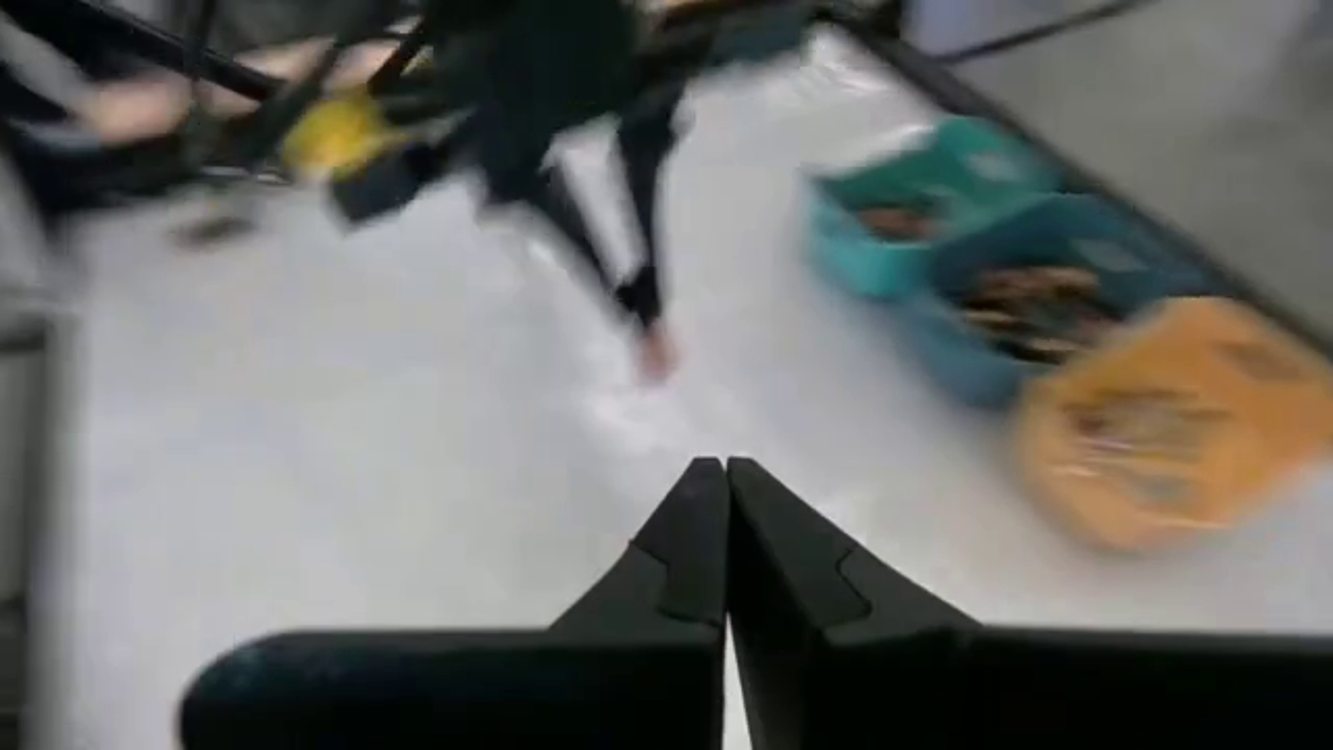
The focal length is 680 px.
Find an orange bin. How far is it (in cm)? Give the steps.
Pixel: (1173, 426)
Edge pixels: (1052, 503), (1306, 347)
Apparent size = sqrt((1306 - 1052)^2 + (503 - 347)^2) = 298 px
True size ≈ 16.5 cm
Depth = focal length * true size / apparent size = 680 * 16.5 / 298 = 37.7 cm
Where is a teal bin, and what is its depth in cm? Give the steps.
Pixel: (973, 169)
Edge pixels: (819, 263), (1006, 136)
Apparent size = sqrt((1006 - 819)^2 + (263 - 136)^2) = 226 px
True size ≈ 16.7 cm
Depth = focal length * true size / apparent size = 680 * 16.7 / 226 = 50.2 cm
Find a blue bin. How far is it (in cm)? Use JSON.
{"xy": [1071, 232], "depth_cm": 46.2}
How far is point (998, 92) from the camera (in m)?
2.09
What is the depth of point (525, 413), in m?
0.43
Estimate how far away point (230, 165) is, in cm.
58.2
